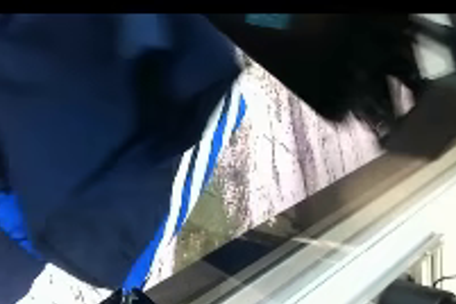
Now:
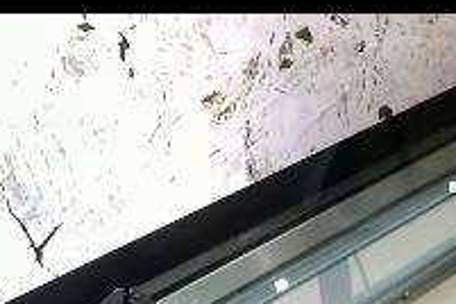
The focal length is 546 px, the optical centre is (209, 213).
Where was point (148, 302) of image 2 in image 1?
on the gripper
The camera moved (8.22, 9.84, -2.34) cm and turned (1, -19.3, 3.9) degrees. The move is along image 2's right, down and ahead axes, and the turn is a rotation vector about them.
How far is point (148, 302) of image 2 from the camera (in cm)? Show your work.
Match in image 1: it moves with the camera, so can't triangulate
Depth ≈ 15.0 cm
